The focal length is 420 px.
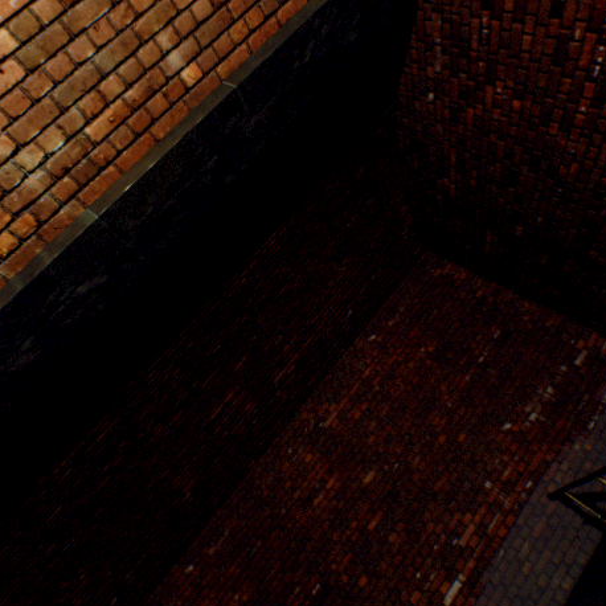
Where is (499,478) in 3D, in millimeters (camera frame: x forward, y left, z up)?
(5648, -2475, -2193)

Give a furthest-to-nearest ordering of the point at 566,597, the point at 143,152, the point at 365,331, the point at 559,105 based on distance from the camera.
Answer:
the point at 365,331 > the point at 566,597 > the point at 559,105 > the point at 143,152

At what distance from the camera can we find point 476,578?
527cm

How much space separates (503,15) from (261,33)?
2.06m

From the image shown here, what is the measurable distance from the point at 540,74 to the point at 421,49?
116cm

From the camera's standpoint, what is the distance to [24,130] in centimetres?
221

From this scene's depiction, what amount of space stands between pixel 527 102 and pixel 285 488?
562 cm

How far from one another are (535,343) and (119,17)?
6295 mm

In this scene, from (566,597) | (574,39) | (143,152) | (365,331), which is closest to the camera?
(143,152)

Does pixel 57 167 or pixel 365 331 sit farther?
pixel 365 331

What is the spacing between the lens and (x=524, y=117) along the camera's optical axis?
159 inches

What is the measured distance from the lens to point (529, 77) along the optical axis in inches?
145

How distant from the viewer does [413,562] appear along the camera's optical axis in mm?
5499

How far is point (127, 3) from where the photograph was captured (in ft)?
7.47

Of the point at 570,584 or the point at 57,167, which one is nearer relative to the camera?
the point at 57,167

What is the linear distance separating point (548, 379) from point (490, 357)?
29.5 inches

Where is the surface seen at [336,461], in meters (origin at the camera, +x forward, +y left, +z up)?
(6.26, -0.47, -2.23)

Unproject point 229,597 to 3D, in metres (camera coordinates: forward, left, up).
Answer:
(5.86, 0.99, -3.87)

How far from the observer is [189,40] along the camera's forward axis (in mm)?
2569

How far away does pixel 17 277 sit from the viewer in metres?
2.45

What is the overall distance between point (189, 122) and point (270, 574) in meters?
5.72

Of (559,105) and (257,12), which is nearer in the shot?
(257,12)

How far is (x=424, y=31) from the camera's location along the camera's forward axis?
3951 millimetres
